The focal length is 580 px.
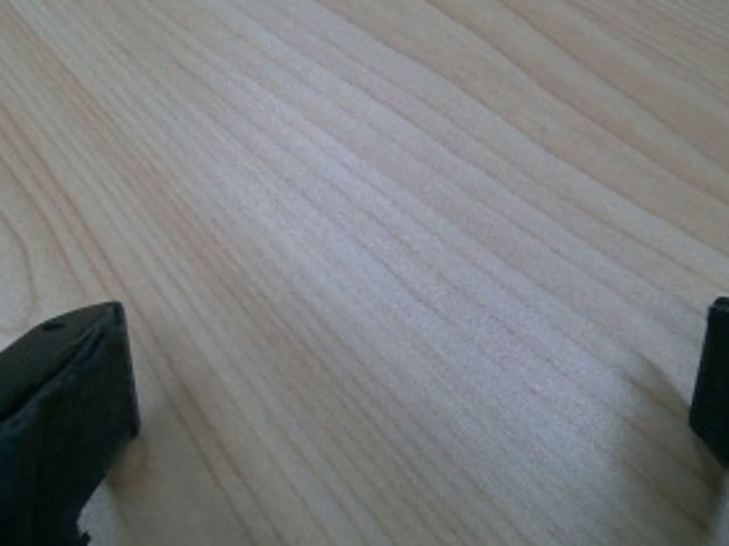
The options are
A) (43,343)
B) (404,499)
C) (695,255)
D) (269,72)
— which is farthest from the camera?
(269,72)

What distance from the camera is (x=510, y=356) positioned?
0.10m

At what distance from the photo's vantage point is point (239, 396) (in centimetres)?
9.8

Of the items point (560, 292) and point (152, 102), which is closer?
point (560, 292)

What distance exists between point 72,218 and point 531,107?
0.10 m

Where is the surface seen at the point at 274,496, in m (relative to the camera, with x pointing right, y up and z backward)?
(-0.014, -0.035, -0.090)

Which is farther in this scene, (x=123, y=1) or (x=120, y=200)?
(x=123, y=1)

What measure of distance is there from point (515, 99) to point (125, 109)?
87mm

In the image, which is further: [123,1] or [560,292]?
[123,1]

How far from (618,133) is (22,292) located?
0.410 ft

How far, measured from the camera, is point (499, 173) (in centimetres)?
12.0

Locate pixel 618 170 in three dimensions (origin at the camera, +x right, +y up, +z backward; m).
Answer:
(0.053, 0.021, -0.121)

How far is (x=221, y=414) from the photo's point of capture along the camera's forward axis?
0.10 meters

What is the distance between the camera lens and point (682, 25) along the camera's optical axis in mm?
141

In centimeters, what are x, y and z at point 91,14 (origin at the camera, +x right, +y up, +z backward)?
(-6.7, 6.4, -14.1)

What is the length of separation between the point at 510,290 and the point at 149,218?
7.1 centimetres

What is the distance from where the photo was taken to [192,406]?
0.317ft

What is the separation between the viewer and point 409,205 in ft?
0.38

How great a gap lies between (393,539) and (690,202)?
3.46 inches

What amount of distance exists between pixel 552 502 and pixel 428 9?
115 millimetres

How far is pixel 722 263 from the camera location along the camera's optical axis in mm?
111

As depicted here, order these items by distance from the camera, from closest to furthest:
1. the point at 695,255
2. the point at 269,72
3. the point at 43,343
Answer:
the point at 43,343, the point at 695,255, the point at 269,72

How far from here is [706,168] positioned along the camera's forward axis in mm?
121
